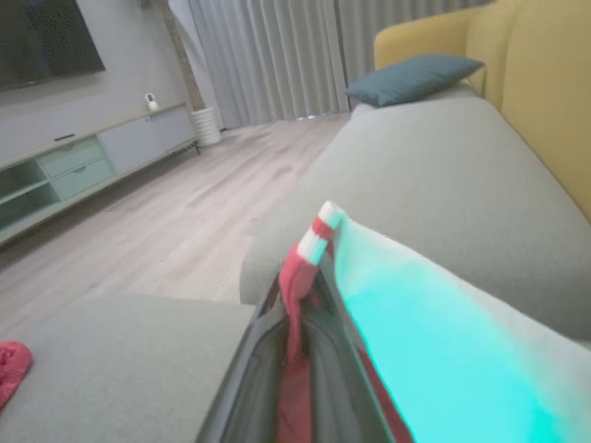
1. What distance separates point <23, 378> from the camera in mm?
328 millimetres
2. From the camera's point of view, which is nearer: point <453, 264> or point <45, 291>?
Point <453, 264>
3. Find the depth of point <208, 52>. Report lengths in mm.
3696 millimetres
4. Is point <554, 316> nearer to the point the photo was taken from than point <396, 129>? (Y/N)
Y
